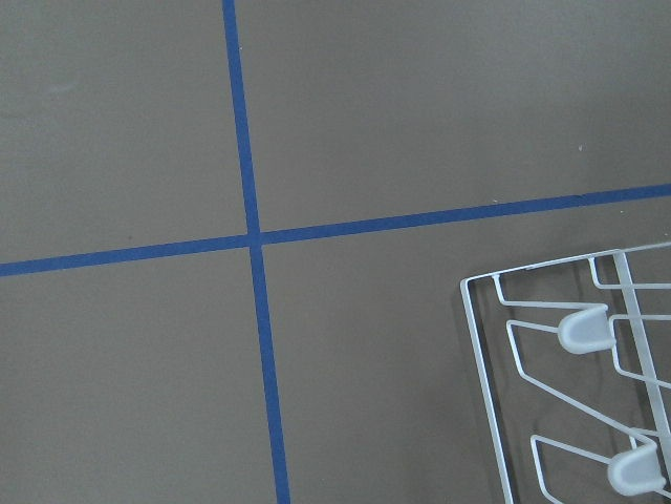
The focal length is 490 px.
Pixel (568, 480) appears at a camera distance of 15 in.
From the viewpoint of this photo, pixel (420, 44) is 16 in away.
The distance from the camera to pixel (42, 137) is 16 in.
The distance from the camera to pixel (213, 50) comes out to 16 in.
A string stretched from pixel (420, 44) to pixel (312, 285) would measure 9 in.
In this image, the depth of pixel (312, 285) is roughly 15 in.
In this image, the depth of pixel (521, 402) is roughly 15 in.
The direct distance between pixel (521, 402) and pixel (42, 137) works out to 17 in.
